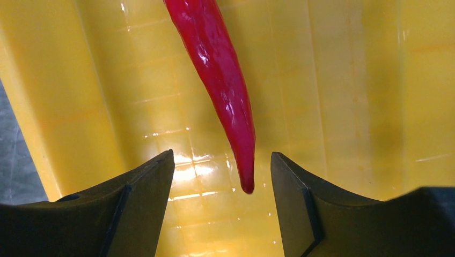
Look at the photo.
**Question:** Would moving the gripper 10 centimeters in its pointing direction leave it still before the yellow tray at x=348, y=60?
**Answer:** Nope

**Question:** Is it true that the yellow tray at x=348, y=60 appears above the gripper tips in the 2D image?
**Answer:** Yep

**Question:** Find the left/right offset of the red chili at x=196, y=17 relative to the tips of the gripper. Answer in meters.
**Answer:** 0.015 meters left

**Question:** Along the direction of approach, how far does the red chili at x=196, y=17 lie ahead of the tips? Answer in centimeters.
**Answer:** Approx. 5.7 centimeters

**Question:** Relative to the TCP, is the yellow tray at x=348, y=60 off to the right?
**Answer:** Yep

